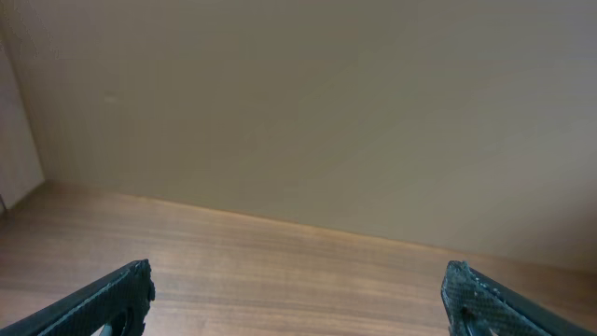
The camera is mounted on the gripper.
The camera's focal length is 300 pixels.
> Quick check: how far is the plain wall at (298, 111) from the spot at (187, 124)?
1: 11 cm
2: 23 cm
2: 23 cm
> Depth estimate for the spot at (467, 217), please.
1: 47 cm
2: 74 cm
2: 74 cm
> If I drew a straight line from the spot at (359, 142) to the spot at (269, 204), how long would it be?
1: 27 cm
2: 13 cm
1: 27 cm
